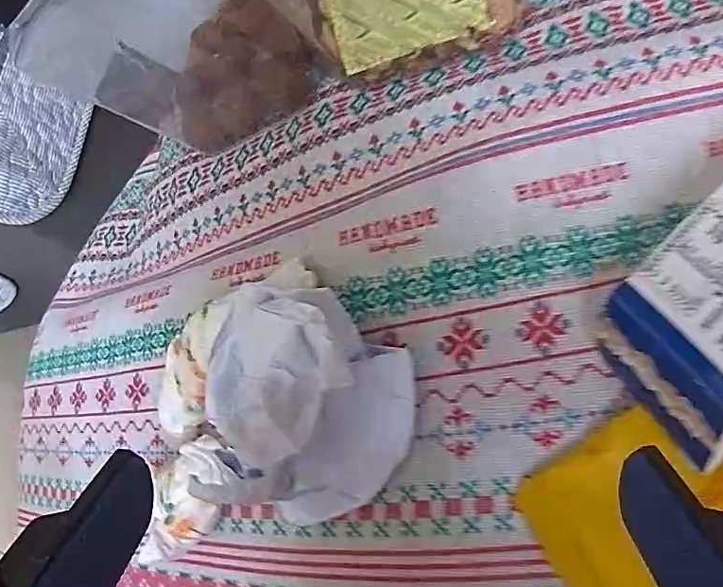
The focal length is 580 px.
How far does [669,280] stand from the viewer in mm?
150

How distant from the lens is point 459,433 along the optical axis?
19.2 cm

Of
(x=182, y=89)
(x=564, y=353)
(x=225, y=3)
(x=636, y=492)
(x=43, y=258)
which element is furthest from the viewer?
(x=43, y=258)

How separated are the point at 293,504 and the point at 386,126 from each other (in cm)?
15.4

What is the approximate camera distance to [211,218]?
0.948 ft

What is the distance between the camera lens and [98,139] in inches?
20.58

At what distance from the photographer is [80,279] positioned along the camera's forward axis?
0.360 metres

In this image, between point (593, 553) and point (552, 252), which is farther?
point (552, 252)

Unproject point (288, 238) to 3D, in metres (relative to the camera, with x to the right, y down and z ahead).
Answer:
(-0.032, -0.024, 0.255)

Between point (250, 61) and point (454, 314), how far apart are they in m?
0.146

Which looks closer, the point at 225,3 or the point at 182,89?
the point at 225,3

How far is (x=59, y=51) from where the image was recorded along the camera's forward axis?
206 millimetres

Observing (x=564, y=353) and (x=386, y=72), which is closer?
(x=564, y=353)

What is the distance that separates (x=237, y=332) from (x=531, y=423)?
98mm

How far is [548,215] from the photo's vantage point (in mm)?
195

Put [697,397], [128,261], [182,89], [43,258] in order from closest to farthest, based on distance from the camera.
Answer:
[697,397] < [182,89] < [128,261] < [43,258]

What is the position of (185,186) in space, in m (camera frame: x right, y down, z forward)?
(-0.096, -0.058, 0.306)

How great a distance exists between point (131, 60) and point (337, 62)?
0.297ft

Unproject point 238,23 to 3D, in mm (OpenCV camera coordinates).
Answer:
(-54, -116, 228)

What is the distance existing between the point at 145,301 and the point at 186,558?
0.432 ft

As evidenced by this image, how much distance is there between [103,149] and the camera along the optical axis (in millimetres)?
530

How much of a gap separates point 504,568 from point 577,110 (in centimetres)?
16.3

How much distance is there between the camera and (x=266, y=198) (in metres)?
0.266
